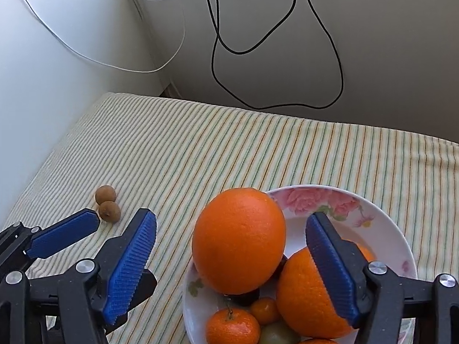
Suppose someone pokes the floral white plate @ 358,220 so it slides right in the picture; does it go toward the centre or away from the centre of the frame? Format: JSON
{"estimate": "away from the centre"}
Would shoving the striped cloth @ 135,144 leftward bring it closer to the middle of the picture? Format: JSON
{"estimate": "no"}
